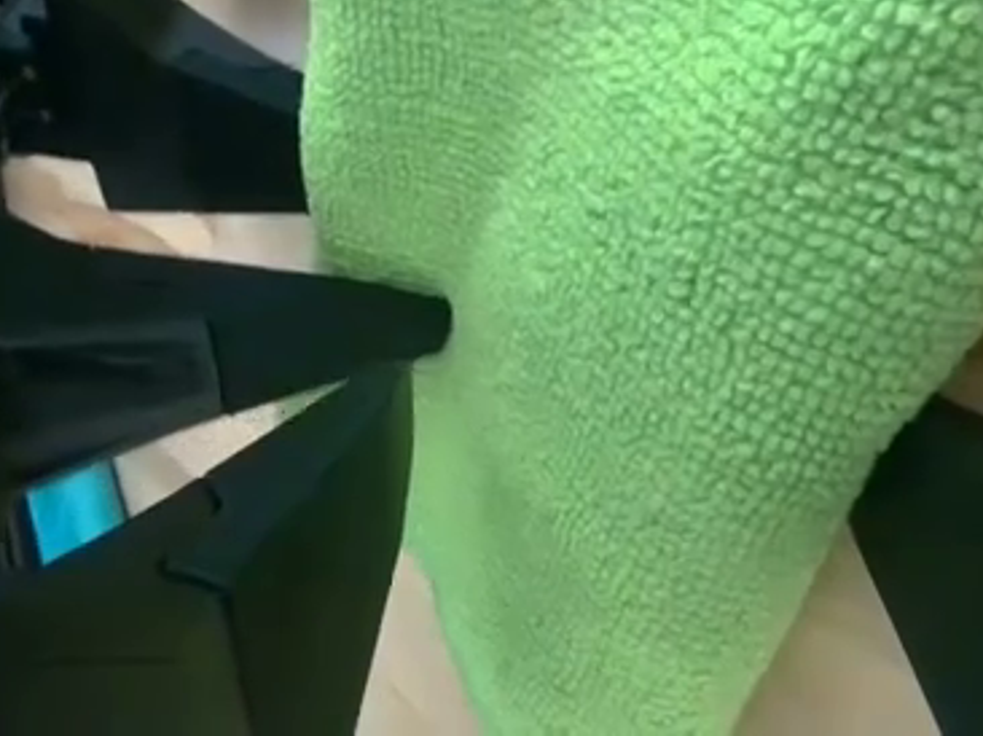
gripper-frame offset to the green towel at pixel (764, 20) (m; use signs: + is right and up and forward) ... (+0.010, +0.046, -0.004)
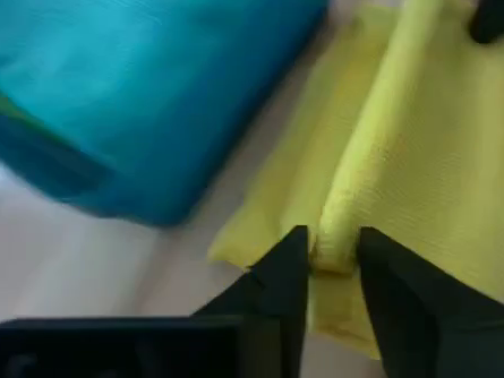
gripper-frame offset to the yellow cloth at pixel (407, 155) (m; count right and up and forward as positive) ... (+0.029, +0.017, +0.033)
